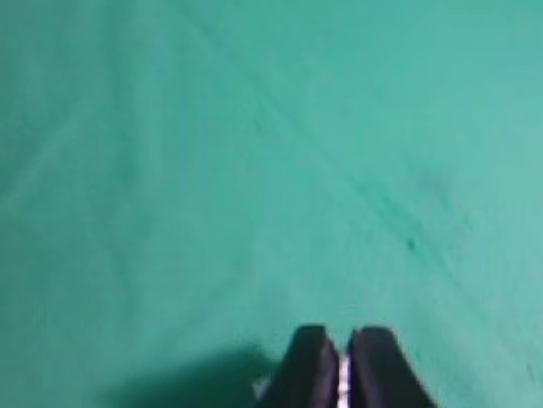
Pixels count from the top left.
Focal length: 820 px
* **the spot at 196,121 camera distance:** 54 cm
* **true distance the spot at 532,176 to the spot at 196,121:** 22 cm
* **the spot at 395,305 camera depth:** 48 cm
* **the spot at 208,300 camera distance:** 50 cm
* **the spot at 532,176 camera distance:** 50 cm
